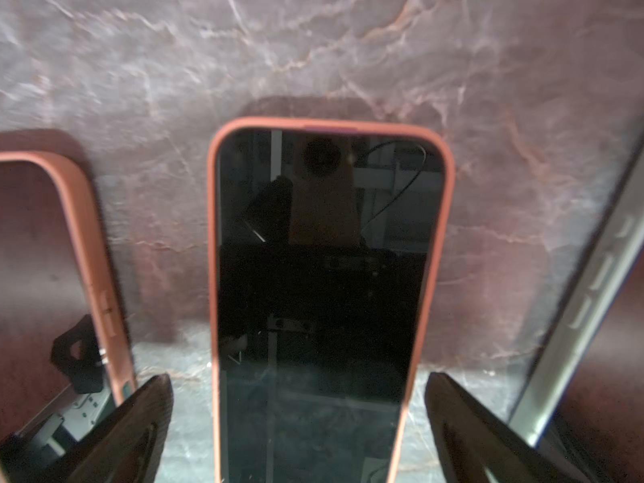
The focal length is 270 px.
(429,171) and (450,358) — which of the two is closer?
(429,171)

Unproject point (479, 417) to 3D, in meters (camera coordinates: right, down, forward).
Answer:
(0.041, 0.044, 0.078)

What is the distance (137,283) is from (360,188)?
9.5 centimetres

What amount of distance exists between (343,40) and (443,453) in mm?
124

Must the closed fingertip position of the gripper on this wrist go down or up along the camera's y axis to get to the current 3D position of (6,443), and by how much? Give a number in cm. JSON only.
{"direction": "down", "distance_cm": 4.1}

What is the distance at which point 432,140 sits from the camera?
0.086 metres

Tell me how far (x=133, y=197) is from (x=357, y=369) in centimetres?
10.5

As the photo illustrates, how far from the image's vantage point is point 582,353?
0.104 m

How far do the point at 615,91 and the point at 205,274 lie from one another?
5.77 inches

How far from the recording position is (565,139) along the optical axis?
95 mm

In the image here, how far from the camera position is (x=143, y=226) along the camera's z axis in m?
0.098

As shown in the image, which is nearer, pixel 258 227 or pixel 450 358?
pixel 258 227

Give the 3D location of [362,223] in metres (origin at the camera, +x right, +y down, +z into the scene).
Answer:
(0.013, -0.006, 0.092)

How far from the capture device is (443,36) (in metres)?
0.086

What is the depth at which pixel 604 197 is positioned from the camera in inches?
3.90

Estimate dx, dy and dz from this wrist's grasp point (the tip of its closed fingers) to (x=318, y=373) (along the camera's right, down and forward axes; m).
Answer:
(0.007, -0.001, 0.012)

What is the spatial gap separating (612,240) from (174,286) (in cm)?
15.3

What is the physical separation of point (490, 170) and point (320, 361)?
8.7cm

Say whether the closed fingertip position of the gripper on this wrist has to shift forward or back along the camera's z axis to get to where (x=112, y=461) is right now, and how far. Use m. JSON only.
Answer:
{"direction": "back", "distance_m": 0.033}

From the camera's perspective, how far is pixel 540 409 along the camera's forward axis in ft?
0.356

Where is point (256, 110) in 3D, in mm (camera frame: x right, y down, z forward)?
(-23, -41, 89)

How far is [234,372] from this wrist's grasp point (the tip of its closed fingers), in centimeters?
2.9

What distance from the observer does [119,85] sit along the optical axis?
0.086 meters

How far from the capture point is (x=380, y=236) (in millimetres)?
94

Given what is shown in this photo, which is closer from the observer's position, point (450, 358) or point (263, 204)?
point (263, 204)
